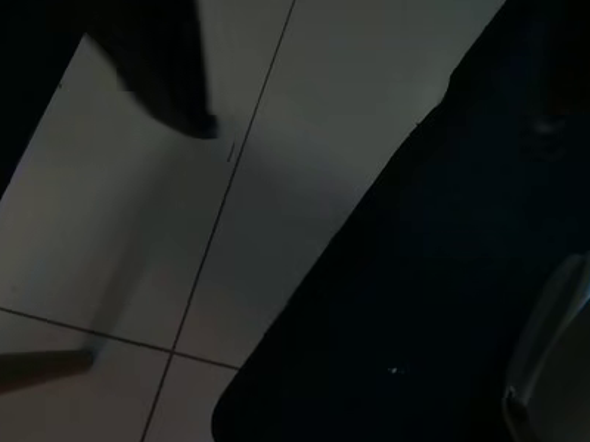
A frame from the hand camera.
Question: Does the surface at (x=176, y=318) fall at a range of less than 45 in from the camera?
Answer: Yes.

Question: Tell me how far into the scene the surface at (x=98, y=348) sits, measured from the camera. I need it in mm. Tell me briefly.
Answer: Along the camera's viewing axis, the surface at (x=98, y=348) is 722 mm out.

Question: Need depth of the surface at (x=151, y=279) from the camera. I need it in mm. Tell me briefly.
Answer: In this image, the depth of the surface at (x=151, y=279) is roughly 752 mm.

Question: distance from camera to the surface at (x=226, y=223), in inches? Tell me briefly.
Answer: In this image, the depth of the surface at (x=226, y=223) is roughly 29.7 in.

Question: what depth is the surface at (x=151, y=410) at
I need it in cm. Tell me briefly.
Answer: Relative to the camera, the surface at (x=151, y=410) sits at a depth of 70.3 cm.

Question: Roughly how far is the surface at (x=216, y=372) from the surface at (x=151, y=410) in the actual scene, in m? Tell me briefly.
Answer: The 3D distance between the surface at (x=216, y=372) and the surface at (x=151, y=410) comes to 0.086 m.

